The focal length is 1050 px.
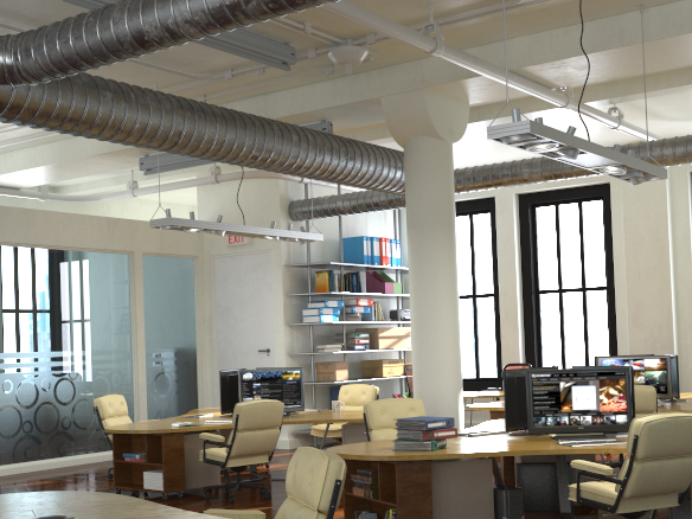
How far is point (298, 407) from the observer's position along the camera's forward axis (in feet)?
39.5

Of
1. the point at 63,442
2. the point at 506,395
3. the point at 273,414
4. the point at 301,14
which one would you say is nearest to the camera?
the point at 506,395

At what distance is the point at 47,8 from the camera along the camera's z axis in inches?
342

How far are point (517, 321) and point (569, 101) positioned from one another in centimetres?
666

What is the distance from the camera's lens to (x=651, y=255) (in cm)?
1648

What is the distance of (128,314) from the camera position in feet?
50.1

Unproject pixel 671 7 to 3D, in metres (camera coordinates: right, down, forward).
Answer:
(2.81, -2.19, 9.76)

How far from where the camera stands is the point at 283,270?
1591cm

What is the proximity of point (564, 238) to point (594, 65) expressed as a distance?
13653 mm

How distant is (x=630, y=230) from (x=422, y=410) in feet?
25.4

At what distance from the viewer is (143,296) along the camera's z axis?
15571 millimetres

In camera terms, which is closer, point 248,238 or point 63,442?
point 63,442

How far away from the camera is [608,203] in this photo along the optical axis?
17.3 m

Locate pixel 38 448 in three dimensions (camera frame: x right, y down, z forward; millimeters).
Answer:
(-4107, 2526, 13592)

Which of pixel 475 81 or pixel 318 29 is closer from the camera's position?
pixel 318 29

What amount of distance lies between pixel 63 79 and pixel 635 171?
186 inches

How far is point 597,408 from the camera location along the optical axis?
847cm

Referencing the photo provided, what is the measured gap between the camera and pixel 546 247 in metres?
24.0

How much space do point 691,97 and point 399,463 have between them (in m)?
8.01

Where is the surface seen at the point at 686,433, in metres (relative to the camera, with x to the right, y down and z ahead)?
(2.21, 1.15, 7.18)

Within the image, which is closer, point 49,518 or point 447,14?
point 49,518

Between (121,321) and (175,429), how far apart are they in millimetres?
4923

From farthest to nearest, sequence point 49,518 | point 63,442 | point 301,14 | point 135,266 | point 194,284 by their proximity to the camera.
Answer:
point 194,284 > point 135,266 > point 63,442 > point 301,14 > point 49,518
